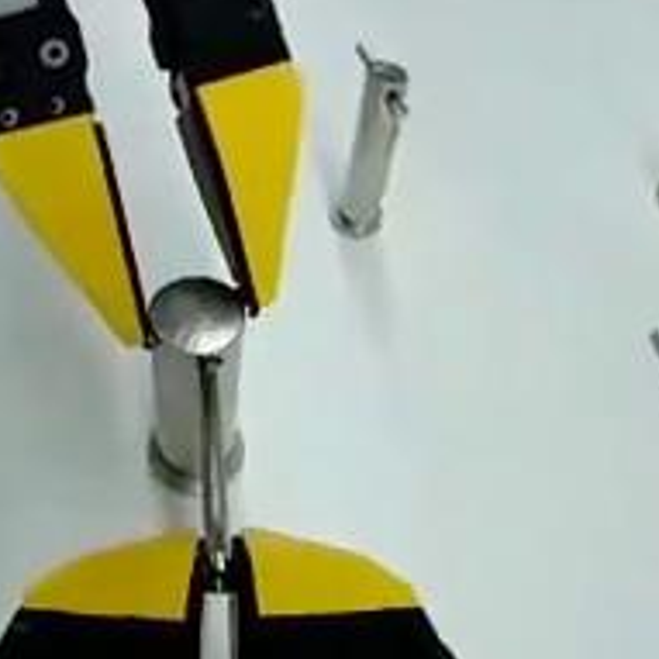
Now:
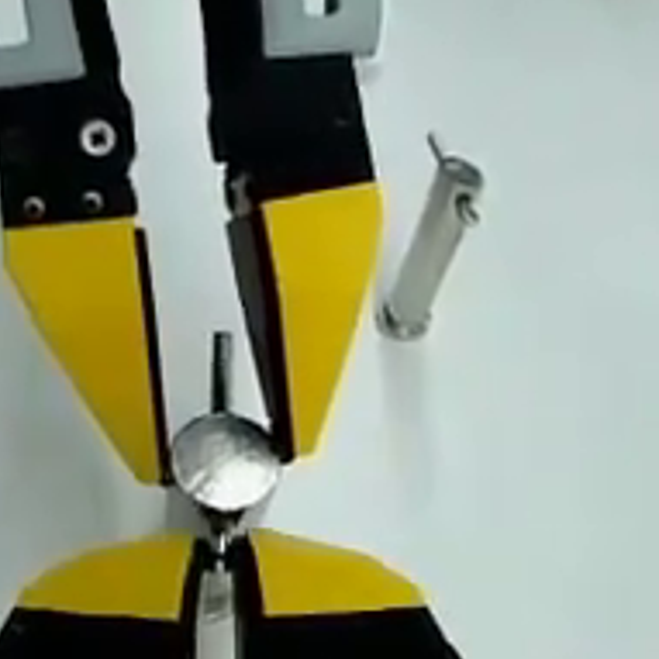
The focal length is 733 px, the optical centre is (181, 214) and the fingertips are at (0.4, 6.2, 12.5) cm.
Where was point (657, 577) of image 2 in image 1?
[622, 435]
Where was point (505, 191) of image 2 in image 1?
[441, 97]
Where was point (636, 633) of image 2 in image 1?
[612, 486]
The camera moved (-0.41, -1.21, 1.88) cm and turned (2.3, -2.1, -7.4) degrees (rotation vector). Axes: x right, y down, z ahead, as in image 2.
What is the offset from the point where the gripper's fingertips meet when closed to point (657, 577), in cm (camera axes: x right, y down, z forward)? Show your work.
In image 1: (622, 435)
Lens distortion: too large to triangulate
Depth by eye ≈ 15.9 cm
Right of the camera ≈ 13.7 cm
Down from the camera ≈ 10.5 cm
From the fingertips = (right, down, depth) - fingertips = (13.7, 10.5, 15.9) - (0.4, 6.2, 12.5) = (13.3, 4.3, 3.4) cm
Would closing now pinch that exact spot? no
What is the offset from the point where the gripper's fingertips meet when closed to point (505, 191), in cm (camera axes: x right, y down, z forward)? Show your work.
In image 1: (441, 97)
Lens distortion: too large to triangulate
Depth by eye ≈ 28.3 cm
Right of the camera ≈ 13.4 cm
Down from the camera ≈ -1.0 cm
From the fingertips = (right, down, depth) - fingertips = (13.4, -1.0, 28.3) - (0.4, 6.2, 12.5) = (13.0, -7.2, 15.8) cm
Would closing now pinch that exact spot? no
